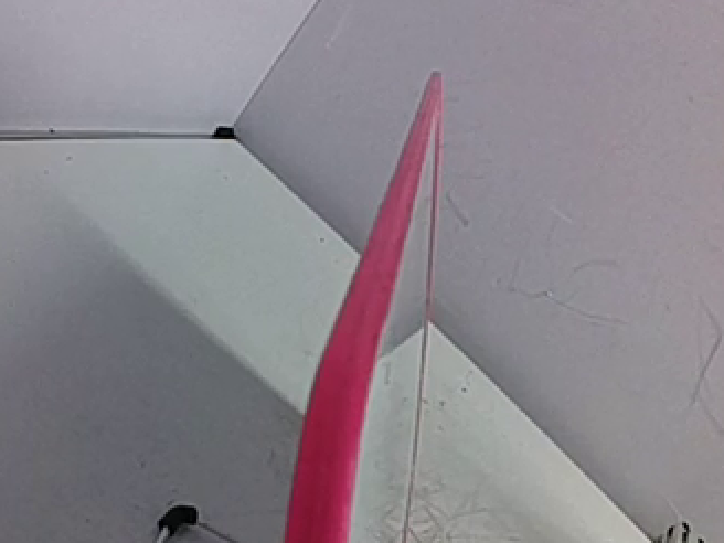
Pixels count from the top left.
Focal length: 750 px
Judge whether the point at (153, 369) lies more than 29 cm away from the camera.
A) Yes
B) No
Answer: A
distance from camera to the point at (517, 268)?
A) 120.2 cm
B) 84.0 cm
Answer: B
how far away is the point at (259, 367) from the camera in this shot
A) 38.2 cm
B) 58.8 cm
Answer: B
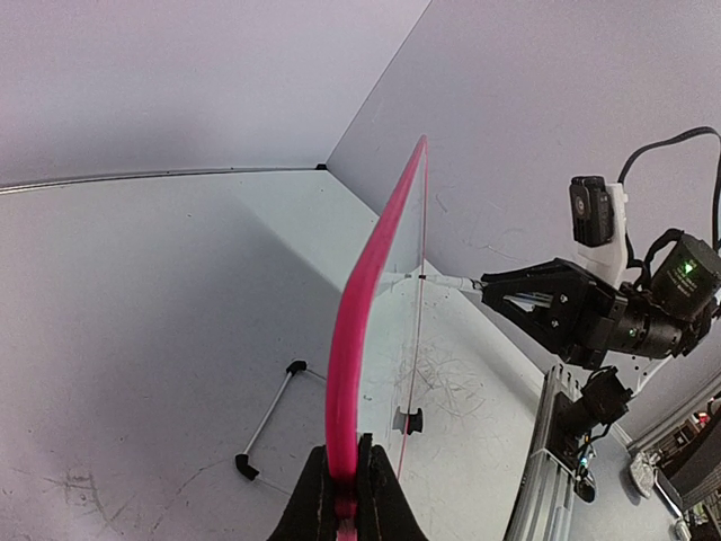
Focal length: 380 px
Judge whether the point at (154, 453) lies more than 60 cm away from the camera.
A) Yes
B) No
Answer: B
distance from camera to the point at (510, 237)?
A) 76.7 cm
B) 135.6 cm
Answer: A
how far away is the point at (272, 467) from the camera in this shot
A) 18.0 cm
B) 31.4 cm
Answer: B
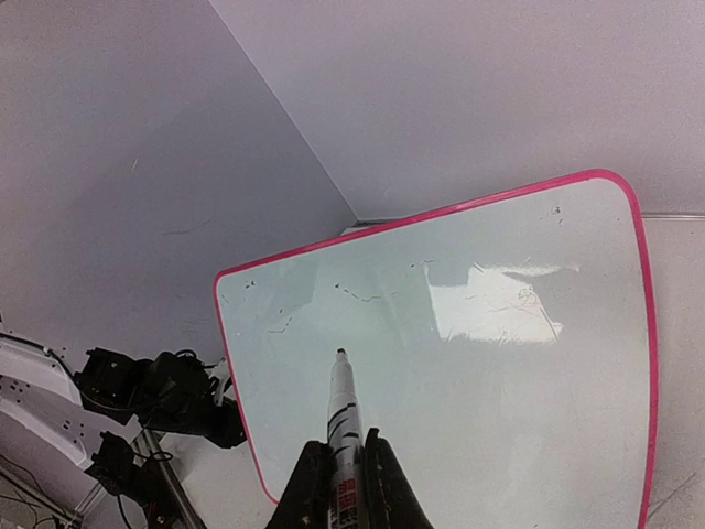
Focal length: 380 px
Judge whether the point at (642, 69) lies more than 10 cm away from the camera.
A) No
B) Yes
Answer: B
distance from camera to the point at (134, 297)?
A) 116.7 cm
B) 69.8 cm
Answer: B
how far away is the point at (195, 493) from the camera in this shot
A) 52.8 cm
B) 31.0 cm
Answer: A
